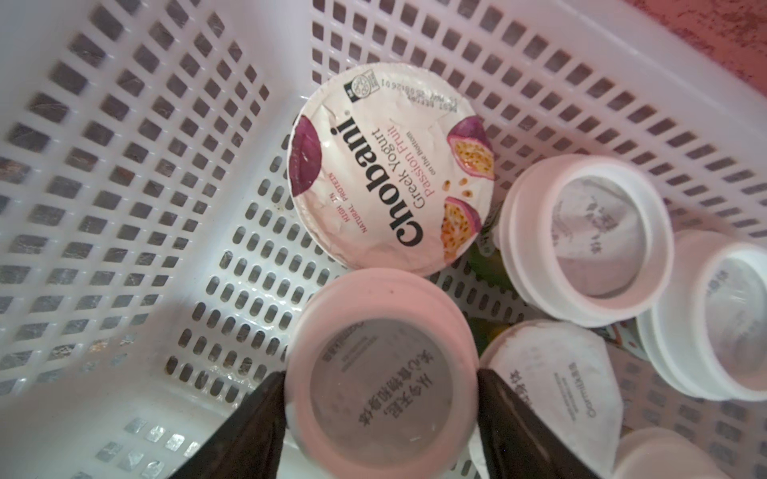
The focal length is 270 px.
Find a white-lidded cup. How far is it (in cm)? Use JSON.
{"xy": [411, 401], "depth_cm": 9.1}
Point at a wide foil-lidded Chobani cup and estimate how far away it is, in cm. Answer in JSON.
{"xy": [390, 165], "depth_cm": 12.5}
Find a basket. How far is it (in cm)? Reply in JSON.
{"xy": [163, 266], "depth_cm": 14.2}
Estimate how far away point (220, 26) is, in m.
0.120
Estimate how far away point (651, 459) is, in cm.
10.9
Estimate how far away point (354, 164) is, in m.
0.122
